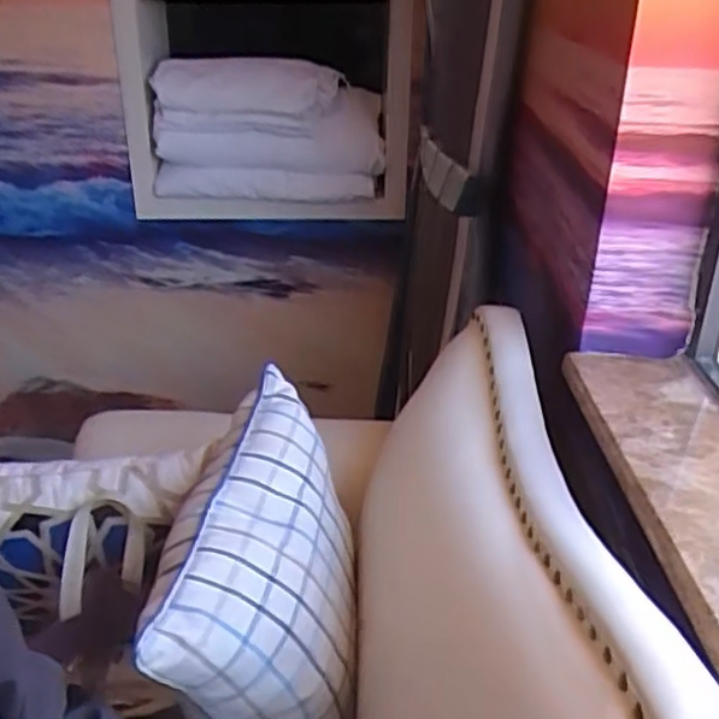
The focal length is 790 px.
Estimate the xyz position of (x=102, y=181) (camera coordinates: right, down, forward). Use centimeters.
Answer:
(-57.4, -39.8, 178.0)

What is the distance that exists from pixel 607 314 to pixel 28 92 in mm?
1350

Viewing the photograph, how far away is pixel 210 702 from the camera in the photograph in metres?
0.779

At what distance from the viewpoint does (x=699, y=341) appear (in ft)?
3.306

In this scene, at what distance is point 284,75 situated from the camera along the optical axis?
173.2 centimetres

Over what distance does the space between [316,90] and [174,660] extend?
128.1 centimetres

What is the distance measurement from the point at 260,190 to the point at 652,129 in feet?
3.259

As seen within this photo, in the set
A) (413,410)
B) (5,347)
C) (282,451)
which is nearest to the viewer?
(282,451)

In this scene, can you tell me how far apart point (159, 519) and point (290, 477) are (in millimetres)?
191

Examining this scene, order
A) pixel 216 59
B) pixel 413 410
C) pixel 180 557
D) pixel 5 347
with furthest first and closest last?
1. pixel 5 347
2. pixel 216 59
3. pixel 413 410
4. pixel 180 557

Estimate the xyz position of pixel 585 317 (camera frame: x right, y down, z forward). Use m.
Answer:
(0.297, -0.055, 1.046)

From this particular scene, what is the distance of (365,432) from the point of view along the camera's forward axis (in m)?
1.345

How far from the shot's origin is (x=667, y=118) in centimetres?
92.8

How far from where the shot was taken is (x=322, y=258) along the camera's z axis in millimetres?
1831

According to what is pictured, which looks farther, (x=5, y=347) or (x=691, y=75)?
(x=5, y=347)

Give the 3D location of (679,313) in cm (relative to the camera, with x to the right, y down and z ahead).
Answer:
(40.7, -5.8, 101.4)

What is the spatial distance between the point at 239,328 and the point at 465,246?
0.598m

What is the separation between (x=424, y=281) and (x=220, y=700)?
44.95 inches

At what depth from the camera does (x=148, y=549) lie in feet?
3.274

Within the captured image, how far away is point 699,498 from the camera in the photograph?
784 millimetres

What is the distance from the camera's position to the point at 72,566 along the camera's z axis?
0.954 metres

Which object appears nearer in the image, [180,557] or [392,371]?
[180,557]

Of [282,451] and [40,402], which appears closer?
[282,451]
